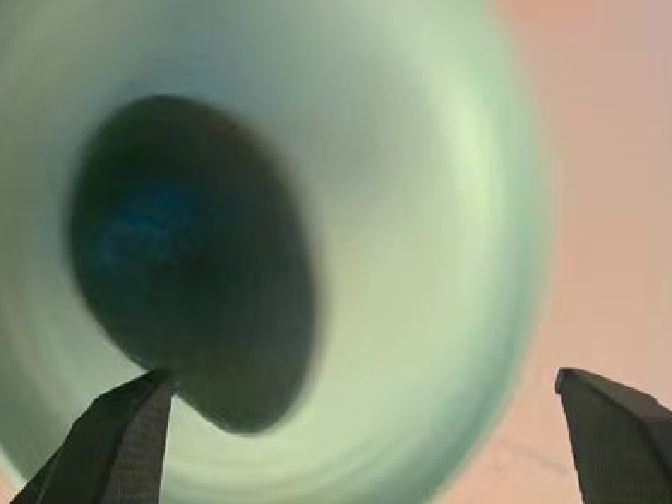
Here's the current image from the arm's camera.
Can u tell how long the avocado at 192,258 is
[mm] approximately 94 millimeters
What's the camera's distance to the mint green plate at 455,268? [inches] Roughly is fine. approximately 9 inches
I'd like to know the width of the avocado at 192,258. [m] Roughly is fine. approximately 0.07 meters
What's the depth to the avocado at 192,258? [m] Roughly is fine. approximately 0.19 meters
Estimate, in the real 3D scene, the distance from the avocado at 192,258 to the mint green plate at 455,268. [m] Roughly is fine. approximately 0.09 meters
